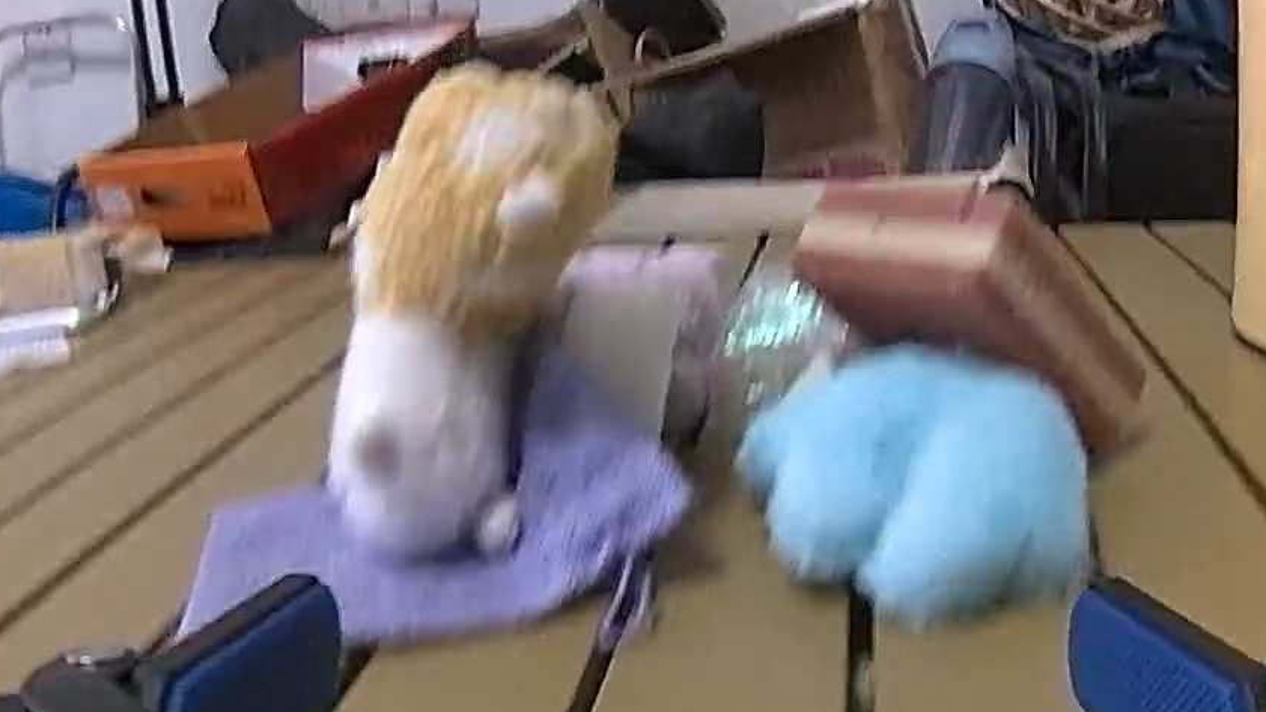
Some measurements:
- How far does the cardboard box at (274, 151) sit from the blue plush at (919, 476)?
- 0.673 meters.
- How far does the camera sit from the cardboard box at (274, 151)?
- 0.794 meters.
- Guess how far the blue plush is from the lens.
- 0.263 meters.
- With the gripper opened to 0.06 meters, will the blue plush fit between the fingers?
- No.
